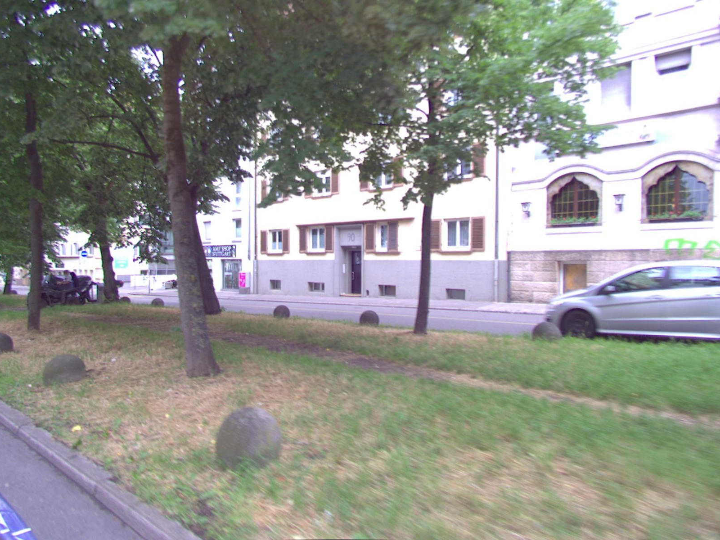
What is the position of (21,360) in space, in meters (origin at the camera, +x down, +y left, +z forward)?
(1.40, 5.37, 6.91)

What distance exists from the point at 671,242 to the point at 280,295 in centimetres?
1895

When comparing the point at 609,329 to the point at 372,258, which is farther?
the point at 372,258

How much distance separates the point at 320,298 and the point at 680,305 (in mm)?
17206

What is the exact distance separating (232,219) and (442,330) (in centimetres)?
2235

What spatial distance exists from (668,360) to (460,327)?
19.8 ft

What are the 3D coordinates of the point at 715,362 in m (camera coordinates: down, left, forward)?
(0.99, -3.92, 5.14)

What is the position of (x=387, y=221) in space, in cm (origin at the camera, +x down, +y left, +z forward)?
(-227, -130, 2163)

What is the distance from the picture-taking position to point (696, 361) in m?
5.25

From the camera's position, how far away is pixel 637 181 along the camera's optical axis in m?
15.4

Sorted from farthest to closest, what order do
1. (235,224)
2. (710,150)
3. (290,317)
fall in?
(235,224), (710,150), (290,317)

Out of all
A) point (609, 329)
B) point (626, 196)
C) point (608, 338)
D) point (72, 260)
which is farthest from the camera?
point (72, 260)

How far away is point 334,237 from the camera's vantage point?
23.8m

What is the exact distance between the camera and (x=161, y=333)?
9286 mm

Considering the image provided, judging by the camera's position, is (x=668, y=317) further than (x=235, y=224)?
No

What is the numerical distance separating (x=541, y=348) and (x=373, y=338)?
280cm

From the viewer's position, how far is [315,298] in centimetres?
2370

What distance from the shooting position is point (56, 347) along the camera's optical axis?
8.05 metres

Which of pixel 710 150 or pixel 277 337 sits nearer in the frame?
pixel 277 337

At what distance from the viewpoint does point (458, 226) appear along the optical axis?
1963cm

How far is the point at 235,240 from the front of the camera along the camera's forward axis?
29.6m

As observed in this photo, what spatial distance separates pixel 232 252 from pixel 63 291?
10.4m

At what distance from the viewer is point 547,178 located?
56.1 ft
